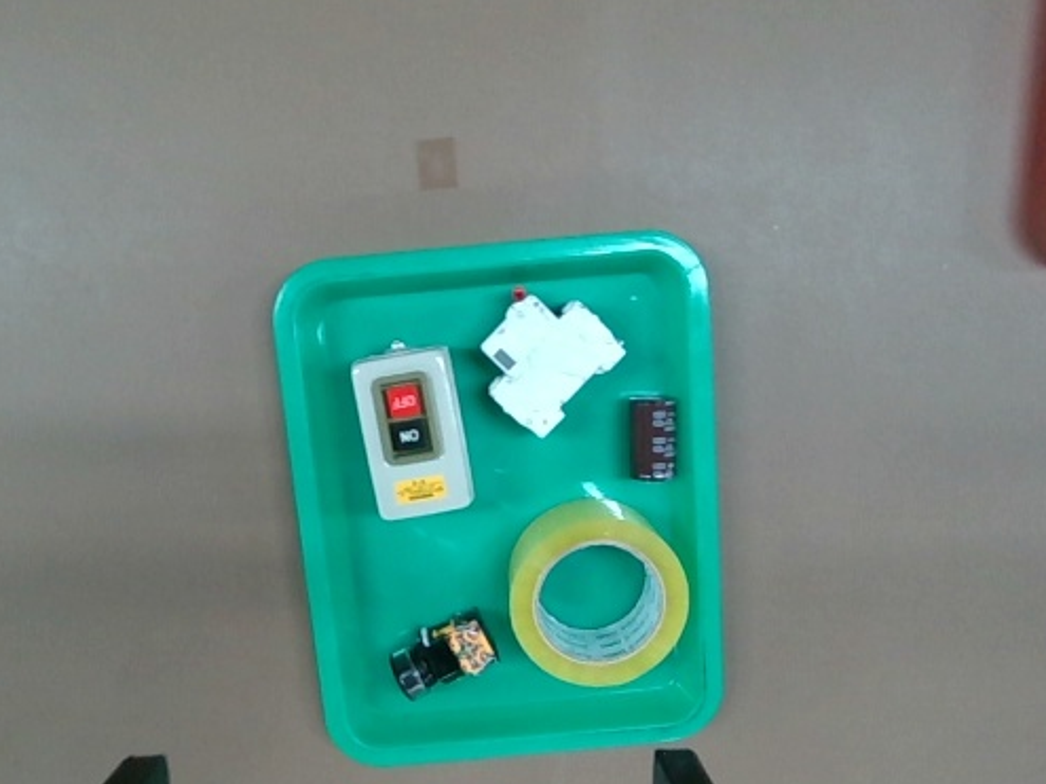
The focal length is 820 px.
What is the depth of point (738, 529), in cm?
54.3
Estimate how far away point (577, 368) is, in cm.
48.8
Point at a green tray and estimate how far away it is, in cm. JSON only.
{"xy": [383, 577], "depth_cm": 55.0}
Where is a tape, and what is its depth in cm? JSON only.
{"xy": [609, 656], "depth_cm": 51.8}
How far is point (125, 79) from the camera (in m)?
0.491
